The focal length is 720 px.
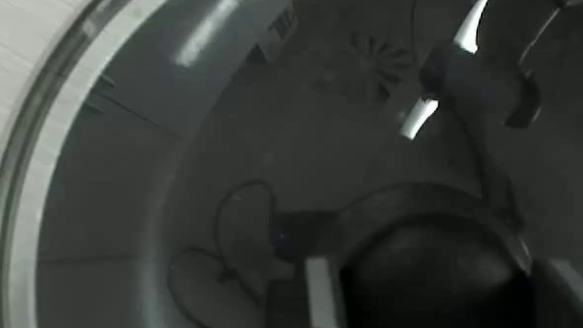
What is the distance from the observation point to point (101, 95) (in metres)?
0.214

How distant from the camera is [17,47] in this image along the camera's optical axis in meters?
0.344

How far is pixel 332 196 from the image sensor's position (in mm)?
214

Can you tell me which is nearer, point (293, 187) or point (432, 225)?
point (432, 225)

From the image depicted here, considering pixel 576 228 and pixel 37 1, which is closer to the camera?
pixel 576 228

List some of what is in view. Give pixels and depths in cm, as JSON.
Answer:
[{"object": "lid", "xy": [261, 117], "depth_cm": 21.8}]

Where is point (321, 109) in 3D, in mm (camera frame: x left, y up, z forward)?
(-9, 16, 217)

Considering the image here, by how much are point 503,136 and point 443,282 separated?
72 mm

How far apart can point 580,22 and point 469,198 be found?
3.15 inches

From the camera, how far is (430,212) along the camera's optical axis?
6.34 inches

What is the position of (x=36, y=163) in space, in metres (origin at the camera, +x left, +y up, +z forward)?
(0.074, 0.000, 0.211)

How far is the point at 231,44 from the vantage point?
0.713 feet

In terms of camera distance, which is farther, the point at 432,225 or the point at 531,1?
the point at 531,1

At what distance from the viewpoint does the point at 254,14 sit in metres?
0.217

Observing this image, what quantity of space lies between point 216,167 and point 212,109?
0.017 m

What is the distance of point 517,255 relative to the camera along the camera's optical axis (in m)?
0.160

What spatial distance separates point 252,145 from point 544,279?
9.5cm

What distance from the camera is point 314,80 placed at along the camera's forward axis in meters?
0.217
